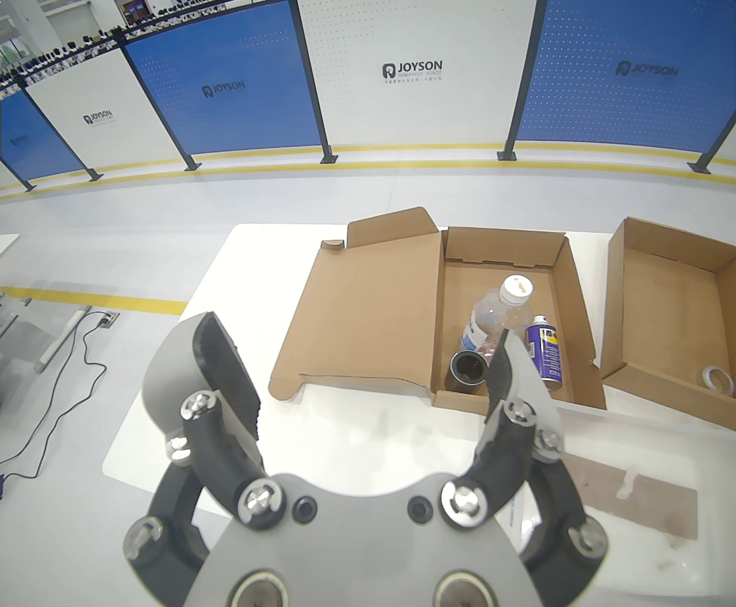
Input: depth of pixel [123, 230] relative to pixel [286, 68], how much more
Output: approx. 1.1 feet
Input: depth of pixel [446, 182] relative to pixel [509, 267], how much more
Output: approx. 4.9 feet
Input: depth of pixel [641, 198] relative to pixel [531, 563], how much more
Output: approx. 5.4 feet
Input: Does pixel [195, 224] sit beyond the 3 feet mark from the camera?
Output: yes
